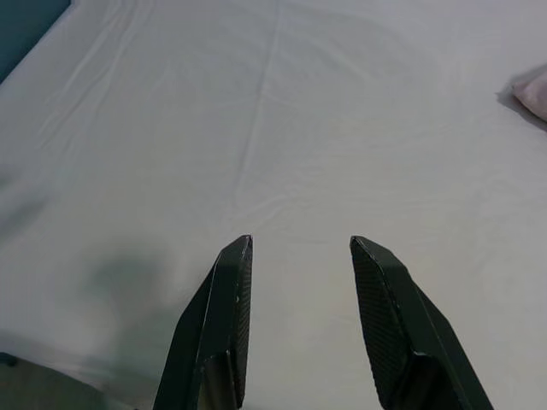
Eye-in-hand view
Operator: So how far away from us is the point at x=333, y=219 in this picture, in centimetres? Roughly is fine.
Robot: About 34 cm.
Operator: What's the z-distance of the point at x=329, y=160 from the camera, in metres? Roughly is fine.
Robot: About 0.38 m.
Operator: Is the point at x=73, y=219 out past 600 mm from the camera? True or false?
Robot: False.
